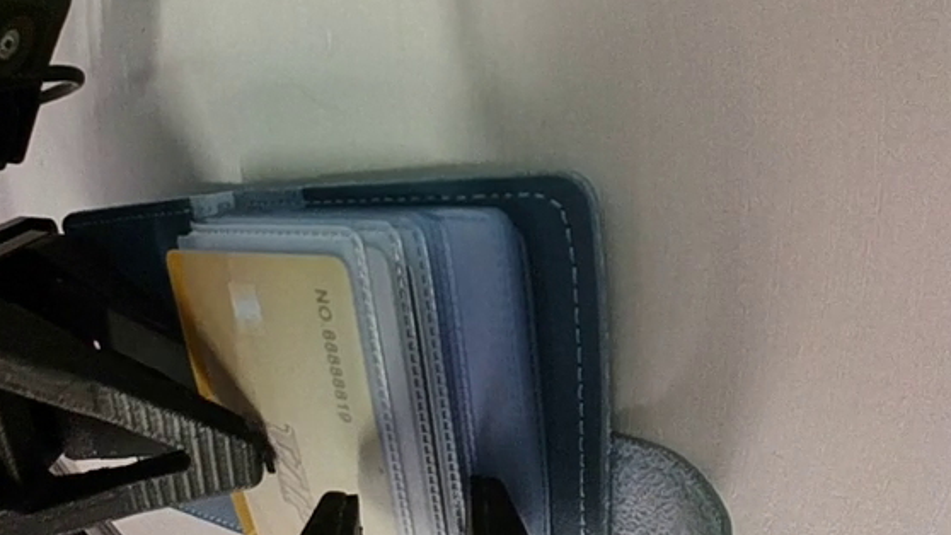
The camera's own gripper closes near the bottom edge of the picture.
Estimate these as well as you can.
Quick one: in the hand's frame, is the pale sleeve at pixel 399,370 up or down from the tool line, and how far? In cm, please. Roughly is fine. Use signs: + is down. -3
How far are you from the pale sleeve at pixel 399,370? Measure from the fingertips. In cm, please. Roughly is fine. 3
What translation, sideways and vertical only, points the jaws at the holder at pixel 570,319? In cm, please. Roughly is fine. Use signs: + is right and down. 3, -4
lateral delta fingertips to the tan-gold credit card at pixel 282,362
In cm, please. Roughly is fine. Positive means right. -2
